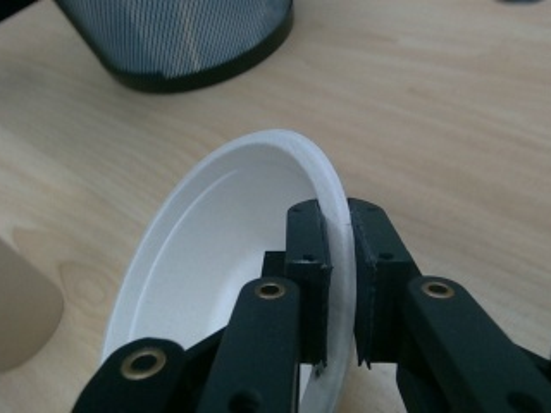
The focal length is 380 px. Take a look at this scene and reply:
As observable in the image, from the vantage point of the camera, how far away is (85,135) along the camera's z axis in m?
0.318

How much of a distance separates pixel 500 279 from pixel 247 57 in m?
0.250

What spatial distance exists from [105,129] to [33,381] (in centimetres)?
19.3

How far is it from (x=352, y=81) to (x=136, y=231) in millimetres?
188

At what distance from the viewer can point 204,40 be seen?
0.951 ft

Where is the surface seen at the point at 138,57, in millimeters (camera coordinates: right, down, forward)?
(-108, -119, 305)

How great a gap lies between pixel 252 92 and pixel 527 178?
0.672 feet

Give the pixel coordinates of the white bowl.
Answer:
(229,240)

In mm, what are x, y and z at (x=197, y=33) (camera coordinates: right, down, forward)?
(-58, -130, 285)

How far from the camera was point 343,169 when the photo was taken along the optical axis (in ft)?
0.768

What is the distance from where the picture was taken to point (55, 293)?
0.719ft

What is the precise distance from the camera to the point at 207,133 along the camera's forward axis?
0.283 m

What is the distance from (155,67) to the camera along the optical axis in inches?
12.11

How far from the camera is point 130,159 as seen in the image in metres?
0.286

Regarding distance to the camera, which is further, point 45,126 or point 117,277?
point 45,126

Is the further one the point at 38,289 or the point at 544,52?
the point at 544,52

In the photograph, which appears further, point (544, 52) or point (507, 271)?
point (544, 52)

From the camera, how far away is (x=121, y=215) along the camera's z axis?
0.828 ft
